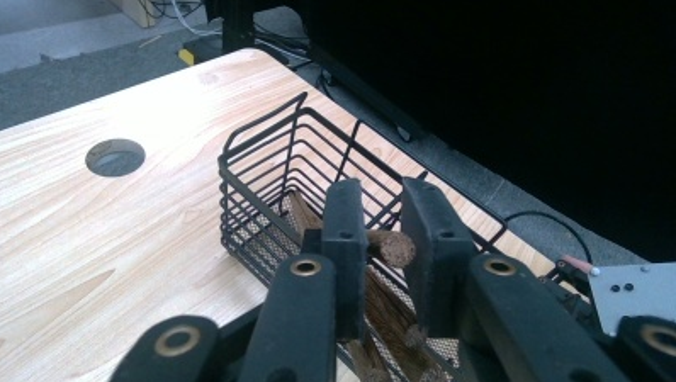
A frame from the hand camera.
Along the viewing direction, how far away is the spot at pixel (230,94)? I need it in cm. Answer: 44.6
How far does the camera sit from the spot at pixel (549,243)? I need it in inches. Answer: 52.7
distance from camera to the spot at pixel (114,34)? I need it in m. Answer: 1.403
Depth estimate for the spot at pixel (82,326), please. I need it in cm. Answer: 25.9
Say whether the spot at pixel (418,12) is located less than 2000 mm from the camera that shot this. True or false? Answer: True.
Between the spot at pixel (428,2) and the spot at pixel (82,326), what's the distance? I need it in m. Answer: 1.094
